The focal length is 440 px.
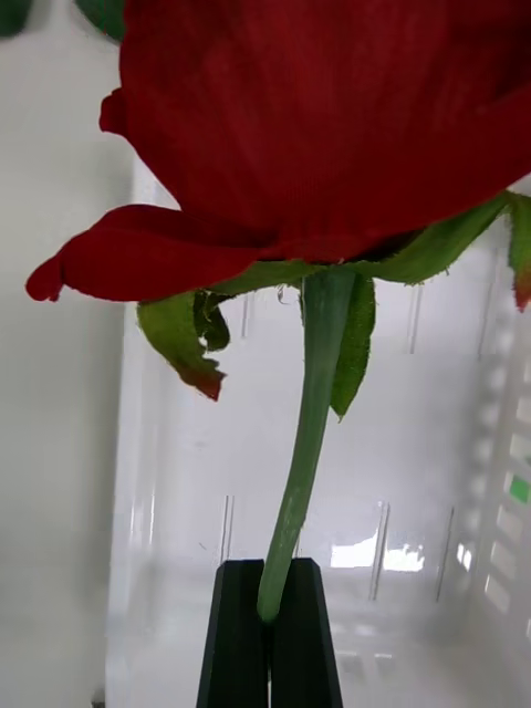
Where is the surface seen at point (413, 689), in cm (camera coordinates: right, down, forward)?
(10.1, 22.1, 28.4)

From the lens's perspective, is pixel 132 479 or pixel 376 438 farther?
pixel 376 438

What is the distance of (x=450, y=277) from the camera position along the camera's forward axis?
276mm

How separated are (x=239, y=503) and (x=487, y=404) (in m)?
0.178

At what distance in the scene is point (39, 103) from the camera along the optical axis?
0.261m

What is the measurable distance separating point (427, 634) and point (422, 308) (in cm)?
23.3

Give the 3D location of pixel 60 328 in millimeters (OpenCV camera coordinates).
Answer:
(-129, -18, 280)

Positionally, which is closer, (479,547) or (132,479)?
(132,479)

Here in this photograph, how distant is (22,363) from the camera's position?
0.923 ft

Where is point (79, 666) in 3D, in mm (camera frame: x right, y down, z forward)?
(-131, 226, 312)

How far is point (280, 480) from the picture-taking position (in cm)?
29.0

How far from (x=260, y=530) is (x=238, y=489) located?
3.3 cm

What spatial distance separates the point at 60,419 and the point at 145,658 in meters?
0.164

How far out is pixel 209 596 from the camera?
0.298 metres

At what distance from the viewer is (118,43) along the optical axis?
25.8 centimetres

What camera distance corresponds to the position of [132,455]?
25.1 cm

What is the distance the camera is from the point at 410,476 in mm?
293

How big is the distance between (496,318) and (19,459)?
329 mm

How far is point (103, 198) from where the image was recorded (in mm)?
270

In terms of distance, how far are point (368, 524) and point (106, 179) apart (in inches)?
11.16

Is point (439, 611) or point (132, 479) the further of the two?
point (439, 611)
